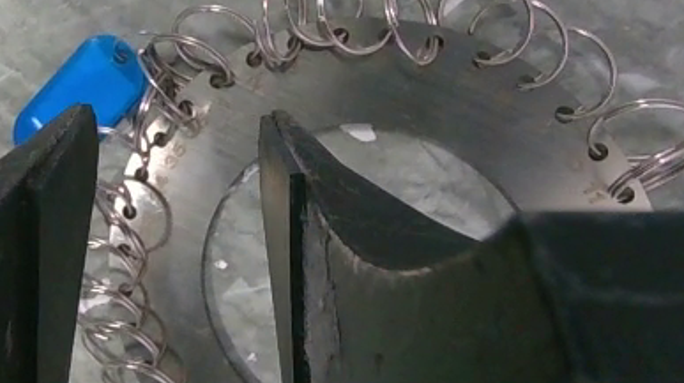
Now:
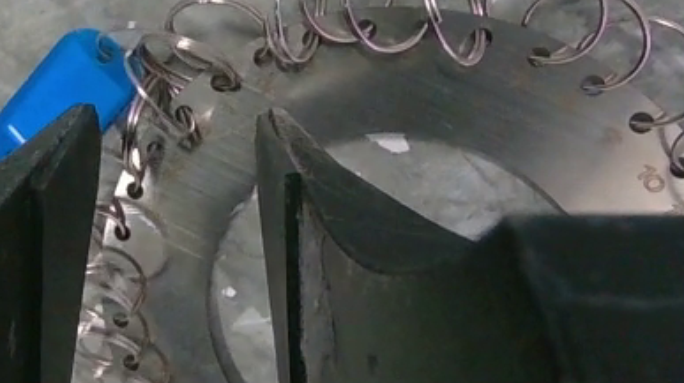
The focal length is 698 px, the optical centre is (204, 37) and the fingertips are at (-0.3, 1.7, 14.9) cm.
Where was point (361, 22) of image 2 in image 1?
[336, 29]
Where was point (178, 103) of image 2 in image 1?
[181, 98]
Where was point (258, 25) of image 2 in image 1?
[250, 32]
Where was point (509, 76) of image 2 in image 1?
[458, 76]
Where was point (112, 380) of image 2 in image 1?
[115, 345]
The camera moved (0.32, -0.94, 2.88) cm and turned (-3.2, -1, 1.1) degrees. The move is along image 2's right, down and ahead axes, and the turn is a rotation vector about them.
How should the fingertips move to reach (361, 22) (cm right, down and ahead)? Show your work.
Match in image 1: (336, 29)
Lens distortion: small
With the camera's turn undone = (336, 29) rotated by (3.2, 1, -1.1) degrees = (348, -13)
Parallax in y = -13 - 22 = -35 px
Pixels from centre = -13 - 37 = -50 px
Depth = (focal length * move down - pixels from centre * move ahead) / parallax = (698 * (-0.94) - (-50) * 2.88) / (-35) = (-656.12 - (-144)) / (-35) = -512.12 / (-35) = 14.6 cm
Right of the camera = (x - centre x) * depth / focal length = (361 - 204) * 14.6 / 698 = 3.3 cm
Down from the camera = (y - centre y) * depth / focal length = (22 - 37) * 14.6 / 698 = -0.3 cm
Offset = (right, down, depth) - fingertips = (3.3, -0.3, 14.6) - (-0.3, 1.7, 14.9) = (3.6, -2.0, -0.3) cm
Between the fingers? maybe
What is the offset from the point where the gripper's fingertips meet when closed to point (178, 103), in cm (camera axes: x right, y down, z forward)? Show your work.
Match in image 1: (181, 98)
Lens distortion: small
With the camera's turn undone = (181, 98) rotated by (3.2, 1, -1.1) degrees = (194, 59)
Parallax in y = 59 - 103 = -44 px
Pixels from centre = 59 - 37 = 22 px
Depth = (focal length * move down - pixels from centre * move ahead) / parallax = (698 * (-0.94) - 22 * 2.88) / (-44) = (-656.12 - 63.36) / (-44) = -719.48 / (-44) = 16.4 cm
Right of the camera = (x - centre x) * depth / focal length = (178 - 204) * 16.4 / 698 = -0.6 cm
Down from the camera = (y - centre y) * depth / focal length = (103 - 37) * 16.4 / 698 = 1.6 cm
Offset = (right, down, depth) - fingertips = (-0.6, 1.6, 16.4) - (-0.3, 1.7, 14.9) = (-0.3, -0.1, 1.5) cm
Between the fingers? maybe
